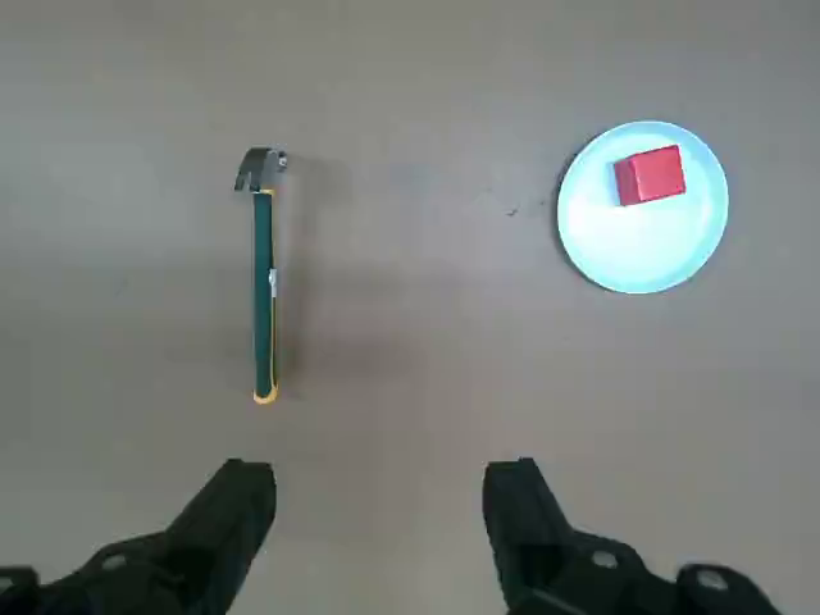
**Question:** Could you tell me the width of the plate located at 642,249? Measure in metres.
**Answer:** 0.186 m

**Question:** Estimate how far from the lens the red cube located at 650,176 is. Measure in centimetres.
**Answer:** 49.4 cm

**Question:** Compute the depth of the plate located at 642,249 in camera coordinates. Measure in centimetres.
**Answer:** 55.0 cm

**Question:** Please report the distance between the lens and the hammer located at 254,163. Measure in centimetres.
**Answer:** 51.9 cm

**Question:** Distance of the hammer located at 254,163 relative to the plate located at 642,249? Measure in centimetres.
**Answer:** 43.2 cm

